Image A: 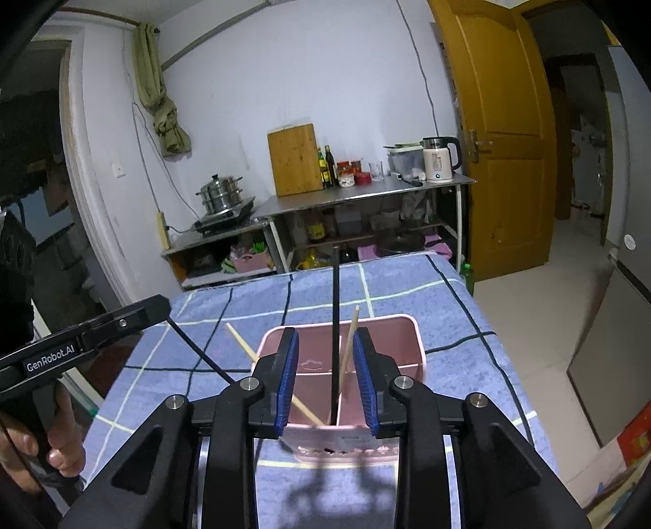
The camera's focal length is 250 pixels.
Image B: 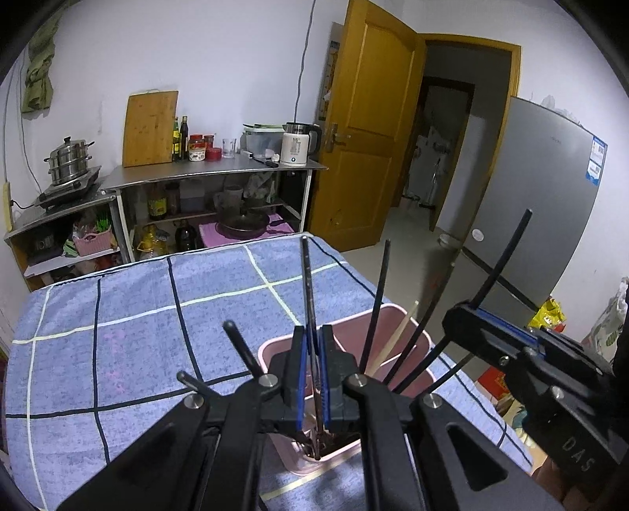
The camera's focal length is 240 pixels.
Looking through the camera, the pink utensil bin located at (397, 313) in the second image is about 23 cm away.
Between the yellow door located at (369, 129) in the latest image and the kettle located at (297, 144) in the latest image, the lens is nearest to the kettle.
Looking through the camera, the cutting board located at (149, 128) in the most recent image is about 94 cm away.
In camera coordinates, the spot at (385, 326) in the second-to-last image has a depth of 23 cm.
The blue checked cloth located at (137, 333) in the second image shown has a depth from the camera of 29 cm.
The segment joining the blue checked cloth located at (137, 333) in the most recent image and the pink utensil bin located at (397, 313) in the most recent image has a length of 36 cm.
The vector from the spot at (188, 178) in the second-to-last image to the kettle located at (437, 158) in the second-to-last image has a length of 163 cm.
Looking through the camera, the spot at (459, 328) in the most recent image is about 10 cm away.
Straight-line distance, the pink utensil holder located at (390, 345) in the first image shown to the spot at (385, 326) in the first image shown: 2 cm.
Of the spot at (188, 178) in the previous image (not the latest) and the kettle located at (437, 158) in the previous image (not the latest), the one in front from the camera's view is the kettle located at (437, 158) in the previous image (not the latest).
